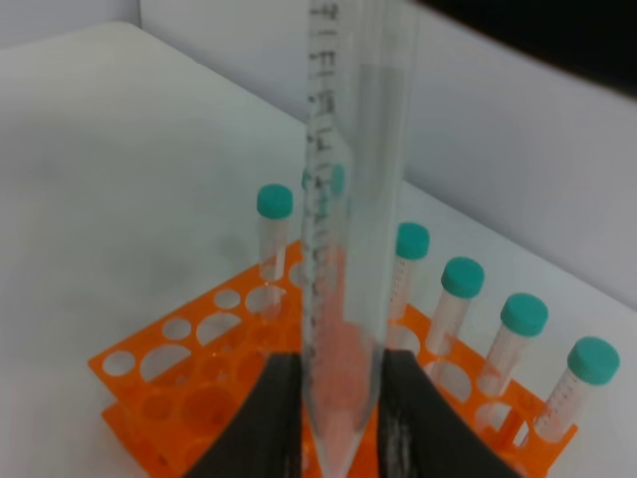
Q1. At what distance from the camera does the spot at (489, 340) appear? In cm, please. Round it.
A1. 44 centimeters

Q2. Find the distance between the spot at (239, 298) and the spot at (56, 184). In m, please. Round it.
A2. 0.21 meters

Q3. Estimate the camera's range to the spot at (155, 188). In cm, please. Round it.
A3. 53 centimeters

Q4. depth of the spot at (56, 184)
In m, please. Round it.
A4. 0.51 meters

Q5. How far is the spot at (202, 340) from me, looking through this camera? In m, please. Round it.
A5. 0.40 meters

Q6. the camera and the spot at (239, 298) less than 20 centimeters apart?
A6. no

